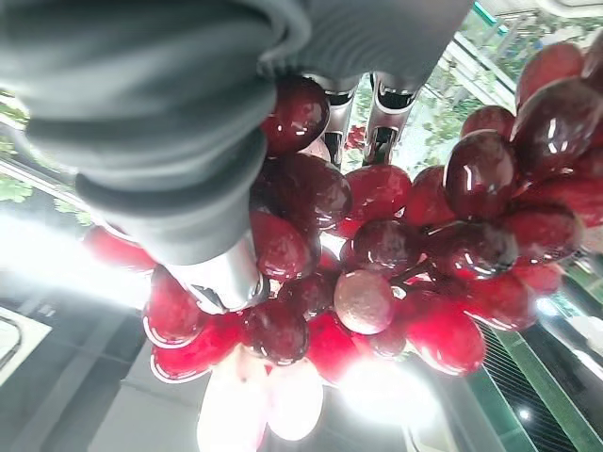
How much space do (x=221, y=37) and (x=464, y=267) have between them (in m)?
0.09

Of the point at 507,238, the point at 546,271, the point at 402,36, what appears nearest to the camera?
the point at 402,36

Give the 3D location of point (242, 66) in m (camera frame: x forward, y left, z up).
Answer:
(0.044, 0.007, 0.026)

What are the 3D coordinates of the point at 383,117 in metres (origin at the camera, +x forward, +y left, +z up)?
(0.116, -0.037, 0.048)

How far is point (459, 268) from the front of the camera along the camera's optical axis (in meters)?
0.10

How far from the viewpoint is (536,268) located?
11.3 cm

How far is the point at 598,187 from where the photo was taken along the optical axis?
3.37 inches

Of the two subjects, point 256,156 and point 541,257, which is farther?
point 541,257

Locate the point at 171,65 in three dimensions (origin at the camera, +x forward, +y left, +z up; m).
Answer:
(0.037, 0.014, 0.021)

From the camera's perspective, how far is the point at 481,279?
0.10m

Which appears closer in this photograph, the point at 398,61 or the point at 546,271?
the point at 398,61

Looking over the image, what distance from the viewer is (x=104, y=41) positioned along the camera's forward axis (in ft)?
0.11

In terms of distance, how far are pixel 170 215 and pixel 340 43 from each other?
48mm

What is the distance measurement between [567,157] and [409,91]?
0.06m

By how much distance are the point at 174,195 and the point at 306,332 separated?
0.232 ft

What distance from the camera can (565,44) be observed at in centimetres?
11.2

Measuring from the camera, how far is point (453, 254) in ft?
0.31

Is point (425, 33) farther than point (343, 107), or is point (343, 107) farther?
point (343, 107)

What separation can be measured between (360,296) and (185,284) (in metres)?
0.07

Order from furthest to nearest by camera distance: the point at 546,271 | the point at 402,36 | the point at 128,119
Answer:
1. the point at 546,271
2. the point at 402,36
3. the point at 128,119

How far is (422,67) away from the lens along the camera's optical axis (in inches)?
2.90

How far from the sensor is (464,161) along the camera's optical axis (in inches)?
4.07
